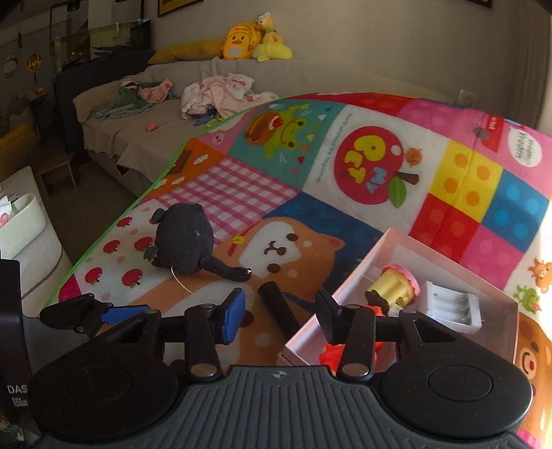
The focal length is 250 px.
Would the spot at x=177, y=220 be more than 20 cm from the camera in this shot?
Yes
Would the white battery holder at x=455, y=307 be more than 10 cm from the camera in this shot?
Yes
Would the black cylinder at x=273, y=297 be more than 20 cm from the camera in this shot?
Yes
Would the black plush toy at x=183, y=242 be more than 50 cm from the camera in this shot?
No
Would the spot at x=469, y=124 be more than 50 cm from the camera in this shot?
No
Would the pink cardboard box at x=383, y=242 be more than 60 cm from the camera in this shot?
No
